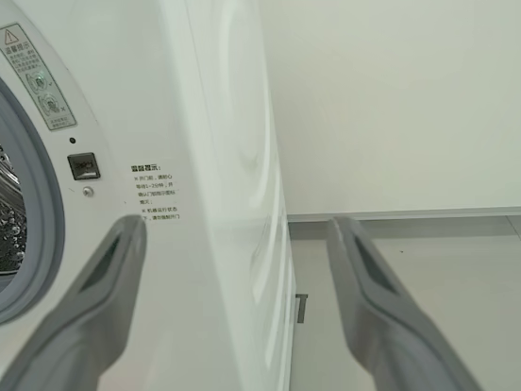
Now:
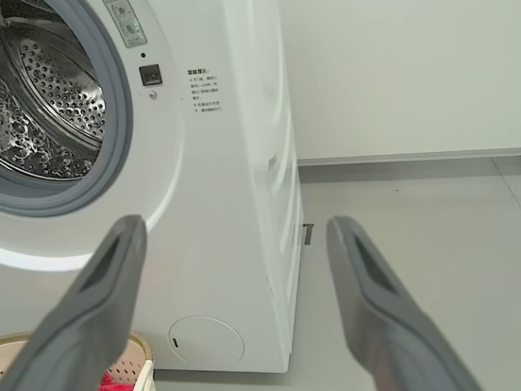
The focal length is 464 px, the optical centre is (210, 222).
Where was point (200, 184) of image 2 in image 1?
[155, 308]
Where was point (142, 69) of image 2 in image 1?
[72, 158]
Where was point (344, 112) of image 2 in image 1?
[341, 166]
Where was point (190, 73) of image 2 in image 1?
[134, 169]
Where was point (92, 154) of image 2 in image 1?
[25, 246]
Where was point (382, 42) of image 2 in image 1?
[384, 89]
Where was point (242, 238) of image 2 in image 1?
[214, 372]
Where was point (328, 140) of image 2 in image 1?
[323, 195]
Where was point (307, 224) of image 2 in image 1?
[300, 294]
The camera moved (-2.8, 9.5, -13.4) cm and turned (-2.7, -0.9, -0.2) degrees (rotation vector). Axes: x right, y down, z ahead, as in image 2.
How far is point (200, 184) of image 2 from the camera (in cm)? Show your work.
Same point in image 1: (155, 308)
Lens distortion: small
Corrected for the turn = (155, 308) rotated by (2.7, 0.9, 0.2) degrees = (163, 285)
Disparity in y = 285 − 184 = 101 px
Pixels from centre = 285 − 222 = 63 px
Depth = (focal length × move down − pixels from centre × move ahead) / disparity = (464 × 9.5 − 63 × (-13.4)) / 101 = (4408 − (-844.2)) / 101 = 5252.2 / 101 = 52.0 cm
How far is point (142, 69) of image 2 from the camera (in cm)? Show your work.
Same point in image 1: (72, 158)
Lens distortion: small
Corrected for the turn = (72, 158) rotated by (2.7, 0.9, 0.2) degrees = (79, 135)
Disparity in y = 135 − 69 = 66 px
Pixels from centre = 135 − 222 = -87 px
Depth = (focal length × move down − pixels from centre × move ahead) / disparity = (464 × 9.5 − (-87) × (-13.4)) / 66 = (4408 − 1165.8) / 66 = 3242.2 / 66 = 49.1 cm
